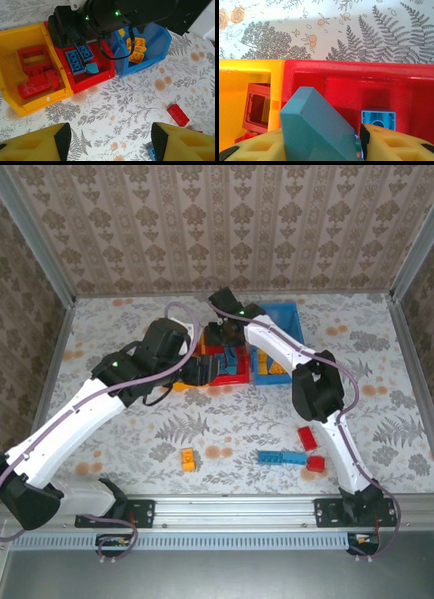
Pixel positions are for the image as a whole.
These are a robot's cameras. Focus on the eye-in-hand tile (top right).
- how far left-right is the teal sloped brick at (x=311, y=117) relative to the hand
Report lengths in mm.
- left by 9 millimeters
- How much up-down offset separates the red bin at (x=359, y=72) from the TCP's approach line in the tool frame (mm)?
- up by 41 millimeters
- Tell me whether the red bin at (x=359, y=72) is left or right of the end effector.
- right
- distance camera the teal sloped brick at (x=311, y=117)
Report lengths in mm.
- 66 millimeters
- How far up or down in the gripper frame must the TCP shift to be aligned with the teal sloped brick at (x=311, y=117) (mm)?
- up by 26 millimeters
